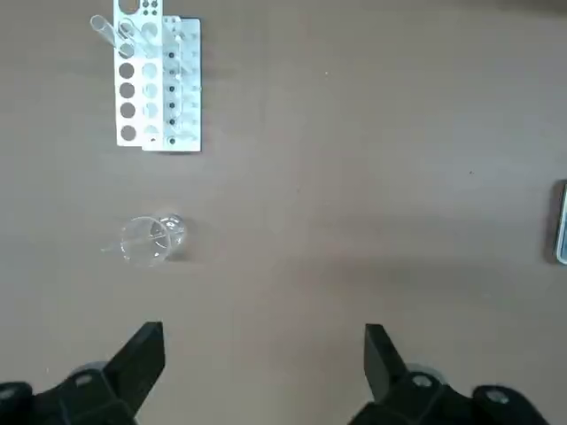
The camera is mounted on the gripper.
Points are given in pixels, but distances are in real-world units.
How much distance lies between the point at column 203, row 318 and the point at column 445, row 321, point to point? 439 mm
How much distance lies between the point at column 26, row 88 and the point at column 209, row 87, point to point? 322 mm
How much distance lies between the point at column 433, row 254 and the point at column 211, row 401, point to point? 492 mm
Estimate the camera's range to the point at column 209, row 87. 588 mm
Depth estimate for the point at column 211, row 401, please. 642 mm
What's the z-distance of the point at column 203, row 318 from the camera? 627 mm
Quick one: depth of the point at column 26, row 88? 594 mm
